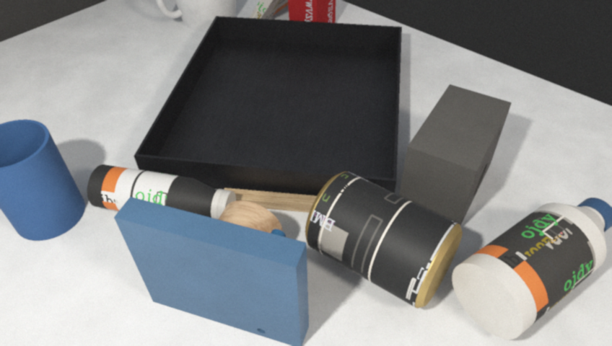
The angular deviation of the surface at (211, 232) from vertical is 90°.
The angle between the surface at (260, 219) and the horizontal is 31°.
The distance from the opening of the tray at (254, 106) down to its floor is 34 mm.
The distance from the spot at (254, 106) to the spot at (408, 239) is 297 mm.
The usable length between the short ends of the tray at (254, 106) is 283 mm.
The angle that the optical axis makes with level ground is 45°.
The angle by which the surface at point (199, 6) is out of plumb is 6°.
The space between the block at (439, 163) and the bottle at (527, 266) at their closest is 38 mm.
